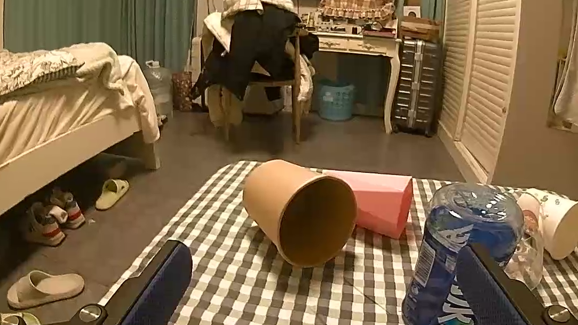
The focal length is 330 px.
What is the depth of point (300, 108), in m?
2.053
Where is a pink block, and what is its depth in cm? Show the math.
Location: (383, 196)
Opposite edges: (365, 227), (370, 173)
Apparent size = sqrt((370 - 365)^2 + (227 - 173)^2) = 54 px
True size: about 5.8 cm
Distance = focal length * true size / apparent size = 330 * 5.8 / 54 = 35.4 cm
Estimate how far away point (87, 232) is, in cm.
101.4
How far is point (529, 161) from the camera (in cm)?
124.1
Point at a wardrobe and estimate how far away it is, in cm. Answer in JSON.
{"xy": [505, 37], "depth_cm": 132.0}
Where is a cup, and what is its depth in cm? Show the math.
Location: (303, 211)
Opposite edges: (243, 197), (351, 233)
Apparent size = sqrt((351 - 243)^2 + (233 - 197)^2) = 114 px
True size: about 11.4 cm
Distance = focal length * true size / apparent size = 330 * 11.4 / 114 = 33.0 cm
